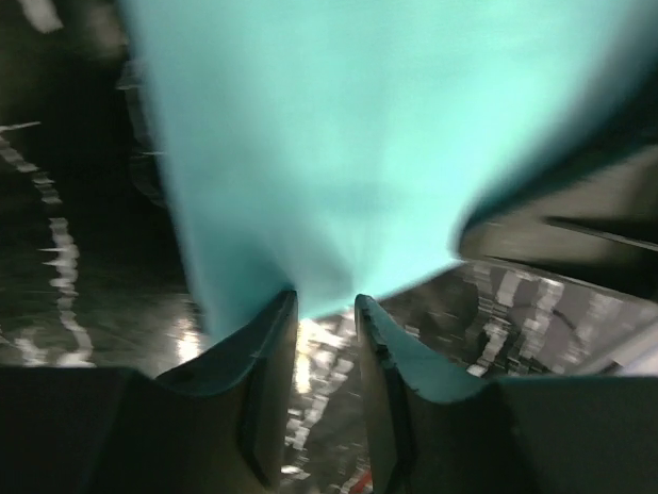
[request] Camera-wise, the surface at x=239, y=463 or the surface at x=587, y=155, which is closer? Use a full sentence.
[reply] For the surface at x=239, y=463 versus the surface at x=587, y=155, closer to the camera is the surface at x=239, y=463.
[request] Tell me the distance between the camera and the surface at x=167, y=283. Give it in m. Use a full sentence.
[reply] The surface at x=167, y=283 has a depth from the camera of 0.126 m.
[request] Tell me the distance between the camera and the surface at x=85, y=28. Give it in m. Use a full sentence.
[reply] Seen from the camera, the surface at x=85, y=28 lies at a depth of 0.086 m.
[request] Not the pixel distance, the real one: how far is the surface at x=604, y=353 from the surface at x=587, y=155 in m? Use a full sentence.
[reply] The distance of the surface at x=604, y=353 from the surface at x=587, y=155 is about 0.395 m.
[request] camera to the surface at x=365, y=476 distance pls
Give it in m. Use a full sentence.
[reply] In this image, the depth of the surface at x=365, y=476 is roughly 0.278 m.
